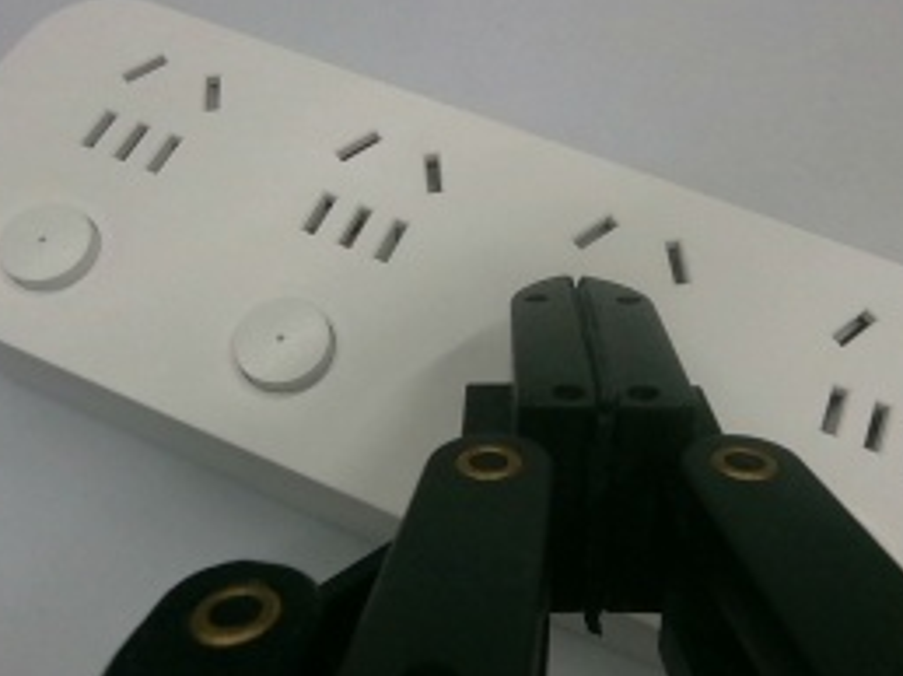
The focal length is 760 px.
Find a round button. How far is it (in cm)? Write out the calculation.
Pixel: (288, 338)
Opposite edges: (250, 380), (317, 313)
Span in pixels = √((317 − 250)² + (380 − 313)²) = 95 px
True span ≈ 1.4 cm
Depth = focal length × true span / span in pixels = 760 × 1.4 / 95 = 11.2 cm
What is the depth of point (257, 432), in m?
0.109
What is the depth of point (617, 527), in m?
0.082
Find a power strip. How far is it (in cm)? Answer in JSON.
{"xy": [215, 232], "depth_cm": 12.2}
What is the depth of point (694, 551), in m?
0.072
